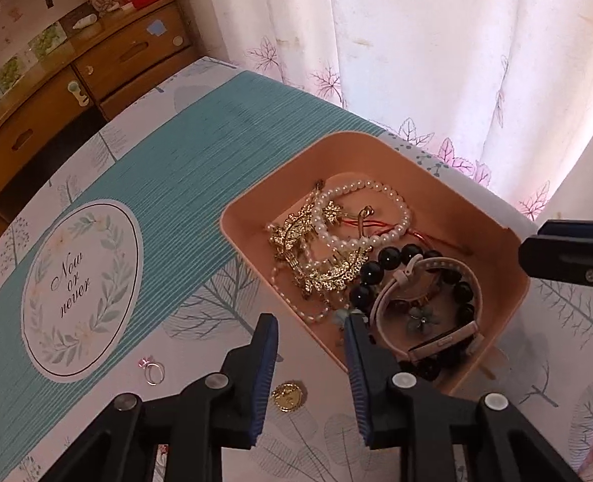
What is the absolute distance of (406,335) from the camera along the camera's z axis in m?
0.184

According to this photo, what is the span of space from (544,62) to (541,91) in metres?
0.031

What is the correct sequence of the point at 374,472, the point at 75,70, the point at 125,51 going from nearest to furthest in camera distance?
the point at 374,472 < the point at 75,70 < the point at 125,51

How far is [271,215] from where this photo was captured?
24.2cm

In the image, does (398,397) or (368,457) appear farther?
(368,457)

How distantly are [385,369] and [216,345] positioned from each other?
154mm

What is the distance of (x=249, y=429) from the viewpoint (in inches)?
2.47

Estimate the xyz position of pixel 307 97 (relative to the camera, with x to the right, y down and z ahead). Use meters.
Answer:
(0.011, -0.166, 0.329)

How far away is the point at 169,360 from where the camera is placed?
207mm

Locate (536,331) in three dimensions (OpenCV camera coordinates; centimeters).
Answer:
(17.3, 6.7, 16.7)

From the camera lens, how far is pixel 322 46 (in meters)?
0.471

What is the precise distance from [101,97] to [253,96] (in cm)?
67.5

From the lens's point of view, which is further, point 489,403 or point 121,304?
point 121,304

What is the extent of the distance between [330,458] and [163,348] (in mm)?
144

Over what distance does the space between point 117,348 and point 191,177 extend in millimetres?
178

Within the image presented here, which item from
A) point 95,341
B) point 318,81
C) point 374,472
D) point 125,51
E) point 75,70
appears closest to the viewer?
point 374,472

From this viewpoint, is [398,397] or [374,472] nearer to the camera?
[398,397]

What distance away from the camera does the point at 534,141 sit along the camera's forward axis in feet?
0.750

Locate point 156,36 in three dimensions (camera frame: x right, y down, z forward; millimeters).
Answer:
(-412, -585, 681)

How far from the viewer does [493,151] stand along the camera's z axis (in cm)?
27.9

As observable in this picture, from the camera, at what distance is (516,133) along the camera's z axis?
238 mm

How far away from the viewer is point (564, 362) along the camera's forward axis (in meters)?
0.149

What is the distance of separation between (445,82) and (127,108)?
465 mm
